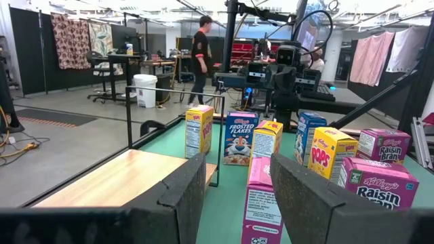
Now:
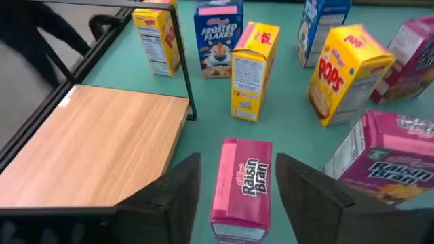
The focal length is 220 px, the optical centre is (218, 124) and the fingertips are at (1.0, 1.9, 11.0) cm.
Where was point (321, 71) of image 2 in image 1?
[313, 157]
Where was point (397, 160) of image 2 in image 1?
[370, 183]
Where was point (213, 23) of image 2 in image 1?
[239, 122]
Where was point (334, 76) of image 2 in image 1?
[323, 155]
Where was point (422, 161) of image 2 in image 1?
[385, 181]
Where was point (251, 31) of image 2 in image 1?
[265, 122]
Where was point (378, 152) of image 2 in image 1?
[355, 175]
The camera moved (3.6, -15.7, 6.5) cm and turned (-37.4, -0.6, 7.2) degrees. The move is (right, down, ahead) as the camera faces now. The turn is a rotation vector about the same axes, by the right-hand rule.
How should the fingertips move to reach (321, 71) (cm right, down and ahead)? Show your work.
Match in image 1: (313, 157)
Lens distortion: small
With the camera's turn undone = (313, 157) rotated by (37.4, 0.6, -7.2) degrees = (324, -13)
Disparity in y = -13 - 71 = -84 px
Pixels from centre = -13 - 124 = -137 px
Depth = (focal length * move down - pixels from centre * move ahead) / disparity = (220 * (-15.7) - (-137) * 6.5) / (-84) = (-3454 - (-890.5)) / (-84) = -2563.5 / (-84) = 30.5 cm
Right of the camera = (x - centre x) * depth / focal length = (321 - 218) * 30.5 / 220 = 14.3 cm
Down from the camera = (y - centre y) * depth / focal length = (71 - 124) * 30.5 / 220 = -7.3 cm
Offset = (right, down, depth) - fingertips = (14.3, -7.3, 30.5) - (1.0, 1.9, 11.0) = (13.3, -9.2, 19.5) cm
Is that point where the fingertips would close? no
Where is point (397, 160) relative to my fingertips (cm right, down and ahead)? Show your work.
Match in image 1: (370, 183)
Lens distortion: small
With the camera's turn undone = (370, 183) rotated by (37.4, 0.6, -7.2) degrees = (382, 11)
Disparity in y = 11 - 160 = -149 px
Pixels from centre = 11 - 124 = -113 px
Depth = (focal length * move down - pixels from centre * move ahead) / disparity = (220 * (-15.7) - (-113) * 6.5) / (-149) = (-3454 - (-734.5)) / (-149) = -2719.5 / (-149) = 18.3 cm
Right of the camera: about 15.0 cm
Down from the camera: about 3.1 cm
Offset = (right, down, depth) - fingertips = (15.0, 3.1, 18.3) - (1.0, 1.9, 11.0) = (14.0, 1.2, 7.3) cm
Is that point where the fingertips would close? no
